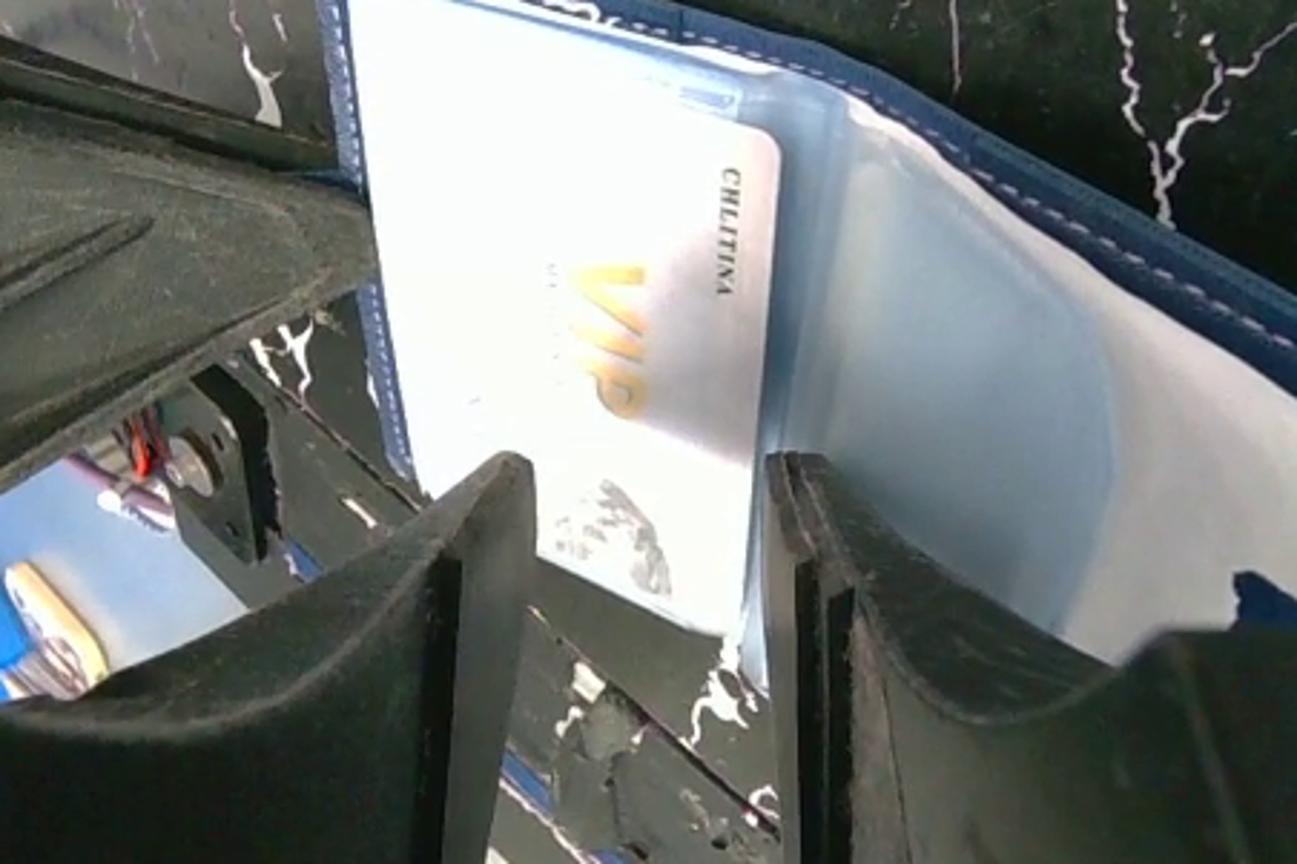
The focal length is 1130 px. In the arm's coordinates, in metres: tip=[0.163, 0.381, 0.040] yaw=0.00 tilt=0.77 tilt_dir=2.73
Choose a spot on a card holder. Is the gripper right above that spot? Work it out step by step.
Card holder: pixel (1080, 391)
Spot straight below the gripper: (690, 438)
Offset right in the image ≈ 0.051 m
Offset up in the image ≈ 0.033 m
Image right, in the arm's axes = (cos(yaw), sin(yaw)) = (cos(0.00), sin(0.00)) = (1.000, 0.000)
Image up, in the arm's axes = (-sin(yaw), cos(yaw)) = (0.000, 1.000)
Move = offset right · image right + offset up · image up = 0.051 · (1.000, 0.000) + 0.033 · (0.000, 1.000) = (0.051, 0.033) m
New position = tip + move = (0.163, 0.381) + (0.051, 0.033) = (0.214, 0.414) m
Length of the move = √(0.051² + 0.033²) = 0.061 m
Lined up (within 0.02 m)? 0.061 ≥ 0.02, so no
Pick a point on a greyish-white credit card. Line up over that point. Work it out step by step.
Greyish-white credit card: pixel (578, 348)
Spot straight below the gripper: (690, 438)
Offset right in the image ≈ -0.018 m
Offset up in the image ≈ 0.008 m
Image right, in the arm's axes = (cos(yaw), sin(yaw)) = (cos(0.00), sin(0.00)) = (1.000, 0.000)
Image up, in the arm's axes = (-sin(yaw), cos(yaw)) = (0.000, 1.000)
Move = offset right · image right + offset up · image up = -0.018 · (1.000, 0.000) + 0.008 · (0.000, 1.000) = (-0.018, 0.008) m
New position = tip + move = (0.163, 0.381) + (-0.018, 0.008) = (0.145, 0.389) m
Length of the move = √((-0.018)² + 0.008²) = 0.01970 m
Already lined up (within 0.02 m)? 0.01970 < 0.02, so yes
